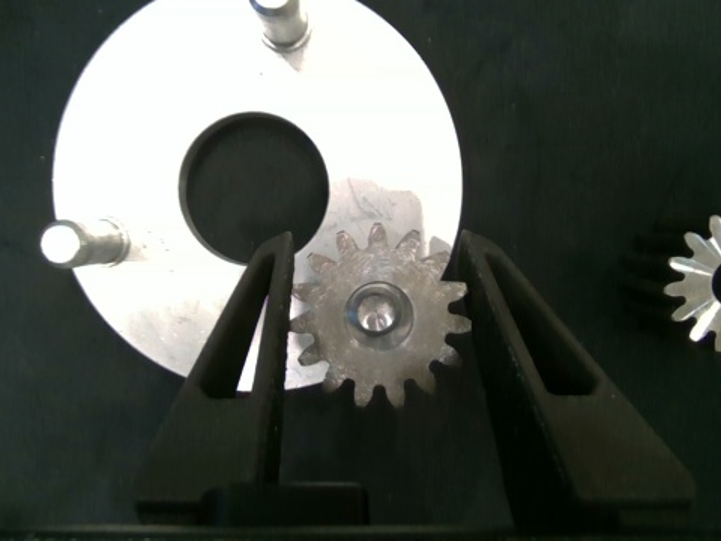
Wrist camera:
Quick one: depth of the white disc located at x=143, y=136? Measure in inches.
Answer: That's 6.2 inches.
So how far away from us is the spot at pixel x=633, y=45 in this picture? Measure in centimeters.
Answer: I'd say 16.4 centimeters.
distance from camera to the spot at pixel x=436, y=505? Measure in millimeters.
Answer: About 179 millimeters from the camera.
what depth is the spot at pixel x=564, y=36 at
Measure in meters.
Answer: I'd say 0.164 meters.
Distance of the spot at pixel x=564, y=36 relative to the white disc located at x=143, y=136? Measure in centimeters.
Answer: 14.3 centimeters
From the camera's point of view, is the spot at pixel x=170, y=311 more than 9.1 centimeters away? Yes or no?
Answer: yes
